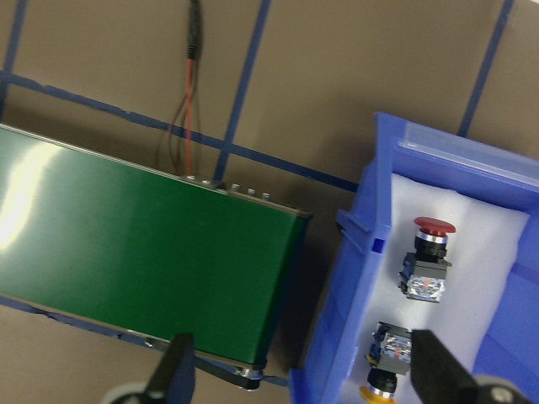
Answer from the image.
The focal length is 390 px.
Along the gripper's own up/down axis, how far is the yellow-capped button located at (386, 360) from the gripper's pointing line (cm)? down by 12.4
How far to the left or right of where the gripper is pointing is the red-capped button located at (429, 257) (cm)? right by 14.1
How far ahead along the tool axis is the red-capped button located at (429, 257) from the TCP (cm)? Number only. 21.9
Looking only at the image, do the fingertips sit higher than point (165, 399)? yes
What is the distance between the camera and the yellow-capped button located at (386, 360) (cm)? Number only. 38.8
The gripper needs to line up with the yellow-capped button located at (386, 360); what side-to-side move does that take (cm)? right by 10.2
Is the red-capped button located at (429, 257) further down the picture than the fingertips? no
